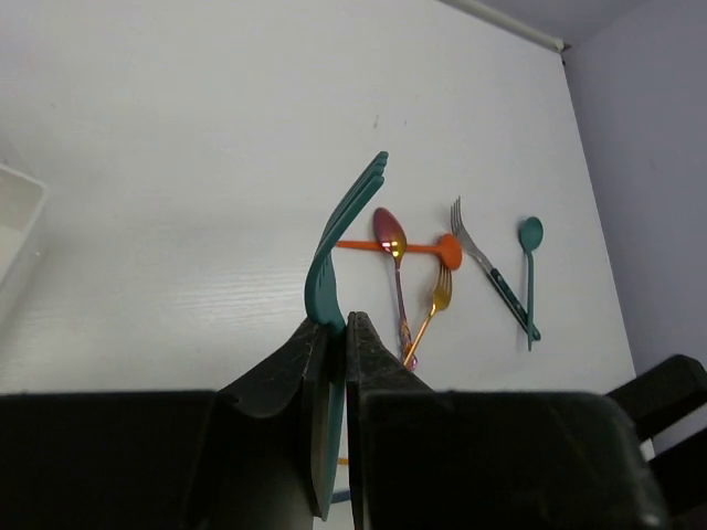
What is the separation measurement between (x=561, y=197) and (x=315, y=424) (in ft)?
2.144

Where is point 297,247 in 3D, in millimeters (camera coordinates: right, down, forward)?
(-49, -20, 364)

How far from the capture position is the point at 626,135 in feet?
2.356

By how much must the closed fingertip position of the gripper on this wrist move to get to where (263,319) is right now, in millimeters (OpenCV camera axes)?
(-66, 21, 184)

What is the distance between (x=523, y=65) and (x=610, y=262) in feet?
1.119

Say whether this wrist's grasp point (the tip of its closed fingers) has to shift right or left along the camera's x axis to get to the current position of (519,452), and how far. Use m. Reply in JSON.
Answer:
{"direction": "right", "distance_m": 0.018}

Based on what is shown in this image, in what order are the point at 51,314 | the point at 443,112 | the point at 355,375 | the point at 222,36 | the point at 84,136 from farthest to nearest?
the point at 443,112 → the point at 222,36 → the point at 84,136 → the point at 51,314 → the point at 355,375

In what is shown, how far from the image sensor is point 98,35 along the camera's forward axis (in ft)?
0.990

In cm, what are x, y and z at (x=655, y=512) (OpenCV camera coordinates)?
(2.1, 1.7, 3.0)

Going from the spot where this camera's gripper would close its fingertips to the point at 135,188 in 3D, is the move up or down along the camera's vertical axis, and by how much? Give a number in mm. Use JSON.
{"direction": "up", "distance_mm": 74}

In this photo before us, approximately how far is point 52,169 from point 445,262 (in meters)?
0.344

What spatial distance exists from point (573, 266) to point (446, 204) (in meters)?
0.264

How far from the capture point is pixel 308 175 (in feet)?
1.257

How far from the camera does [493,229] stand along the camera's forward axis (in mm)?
527

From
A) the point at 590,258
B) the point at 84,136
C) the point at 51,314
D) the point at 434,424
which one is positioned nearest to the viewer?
the point at 434,424

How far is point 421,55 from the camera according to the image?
1.671ft

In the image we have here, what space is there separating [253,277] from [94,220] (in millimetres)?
113

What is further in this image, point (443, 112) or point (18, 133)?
point (443, 112)

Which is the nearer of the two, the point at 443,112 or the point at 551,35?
the point at 443,112

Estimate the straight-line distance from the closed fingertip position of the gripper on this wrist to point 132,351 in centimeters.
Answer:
19.3

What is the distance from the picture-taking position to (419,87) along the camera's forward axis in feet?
1.625

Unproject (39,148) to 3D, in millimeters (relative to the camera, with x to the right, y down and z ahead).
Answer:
(-199, -77, 268)

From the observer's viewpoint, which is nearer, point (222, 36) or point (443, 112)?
point (222, 36)

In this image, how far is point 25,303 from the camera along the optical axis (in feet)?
0.819

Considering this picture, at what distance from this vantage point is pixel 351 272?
391mm

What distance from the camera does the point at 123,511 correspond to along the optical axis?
0.094ft
